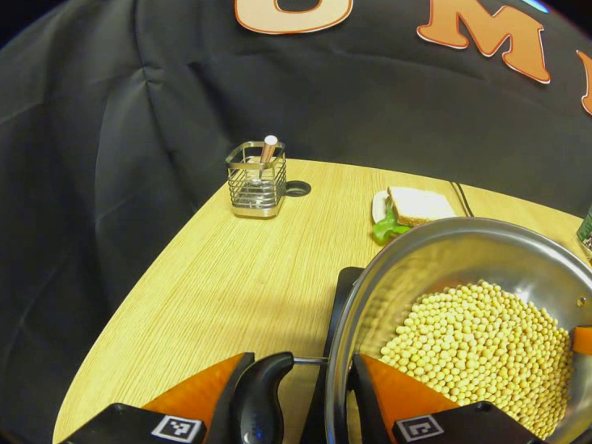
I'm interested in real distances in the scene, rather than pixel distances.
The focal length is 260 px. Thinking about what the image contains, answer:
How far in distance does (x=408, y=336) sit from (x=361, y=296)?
90 mm

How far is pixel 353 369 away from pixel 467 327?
138 millimetres

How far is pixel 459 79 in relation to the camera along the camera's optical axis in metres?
0.403

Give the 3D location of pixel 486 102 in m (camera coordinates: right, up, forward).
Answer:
(0.428, 0.322, 0.406)

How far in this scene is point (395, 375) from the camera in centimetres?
10.3

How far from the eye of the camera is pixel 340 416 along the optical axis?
0.259 feet

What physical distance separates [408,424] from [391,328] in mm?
140

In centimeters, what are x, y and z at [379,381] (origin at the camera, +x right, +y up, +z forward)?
(4.1, -8.7, 9.8)

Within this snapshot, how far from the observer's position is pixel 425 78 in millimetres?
432

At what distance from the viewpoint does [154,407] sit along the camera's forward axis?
0.222ft

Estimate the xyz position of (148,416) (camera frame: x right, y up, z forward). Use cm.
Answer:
(-5.1, -7.3, 5.2)

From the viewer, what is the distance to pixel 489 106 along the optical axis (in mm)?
407

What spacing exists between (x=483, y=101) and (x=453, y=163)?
20.4 cm

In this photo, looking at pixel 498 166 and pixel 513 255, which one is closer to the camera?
pixel 513 255

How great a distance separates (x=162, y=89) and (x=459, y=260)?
2.447ft

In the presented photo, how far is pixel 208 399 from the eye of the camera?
85 millimetres

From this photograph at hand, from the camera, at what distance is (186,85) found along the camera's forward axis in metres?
0.550

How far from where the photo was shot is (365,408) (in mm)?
76

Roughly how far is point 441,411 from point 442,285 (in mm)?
183
